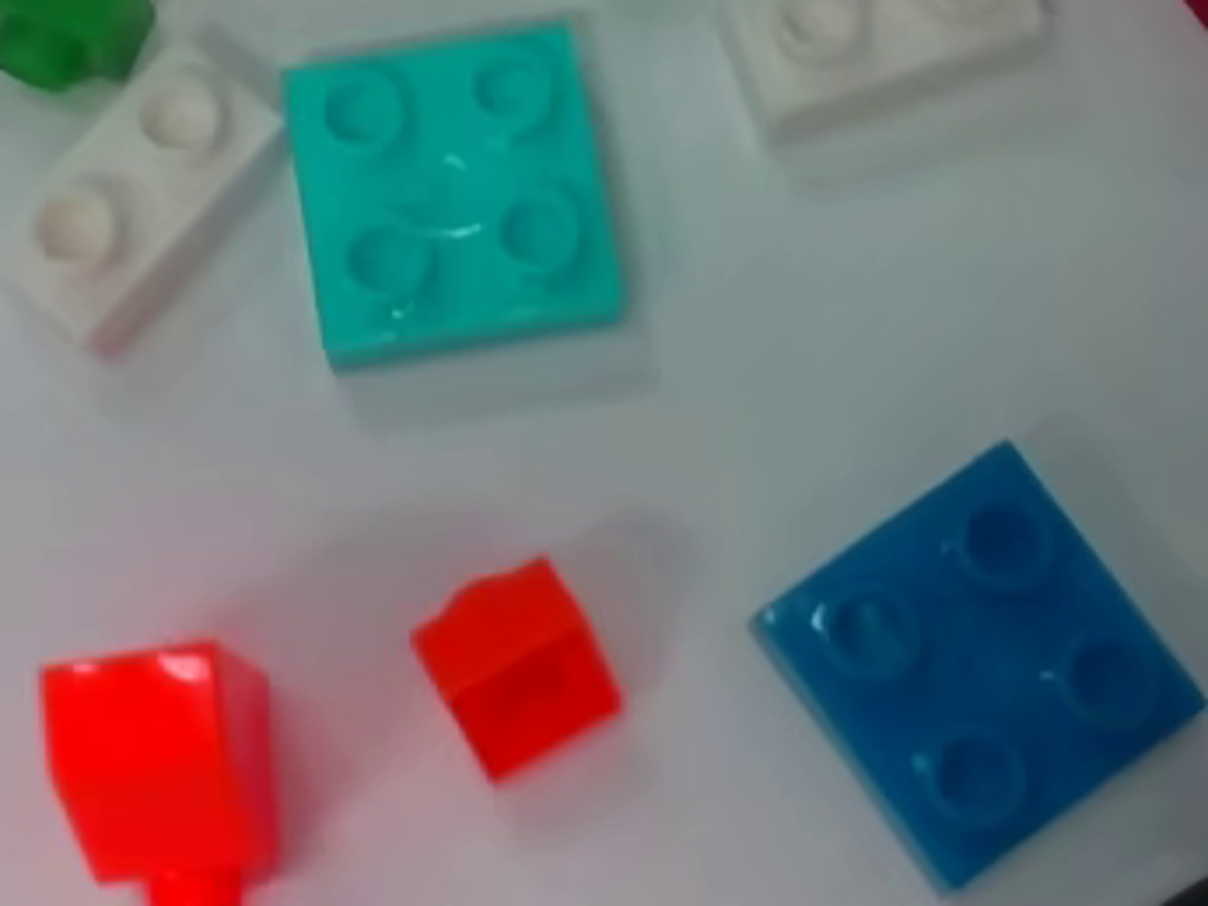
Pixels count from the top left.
- width of the blue block at (964, 652): 3 cm.
